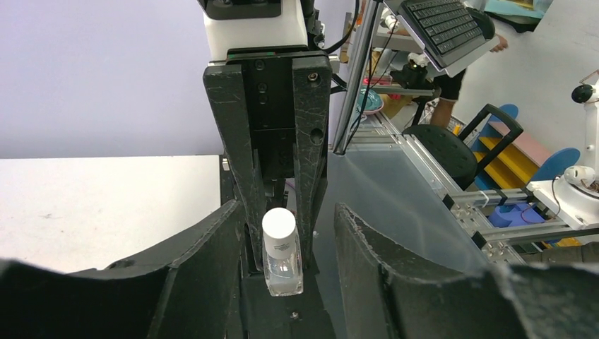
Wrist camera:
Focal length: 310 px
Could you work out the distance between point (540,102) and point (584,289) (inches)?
99.2
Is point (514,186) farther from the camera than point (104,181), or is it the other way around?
point (514,186)
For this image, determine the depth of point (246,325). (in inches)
18.5
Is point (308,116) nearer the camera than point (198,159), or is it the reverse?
point (308,116)
